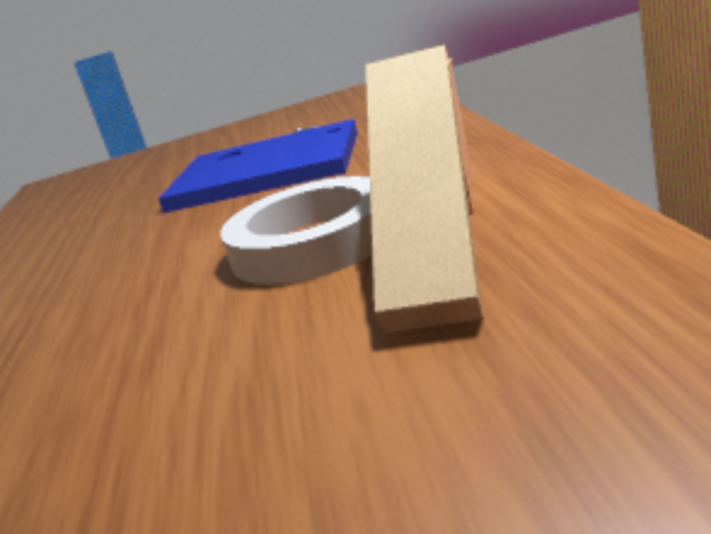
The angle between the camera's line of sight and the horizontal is 23 deg.
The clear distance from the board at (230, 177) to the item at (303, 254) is 0.085 meters.
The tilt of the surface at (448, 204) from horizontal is 31 deg.
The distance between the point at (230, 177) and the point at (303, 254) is 0.228 meters.
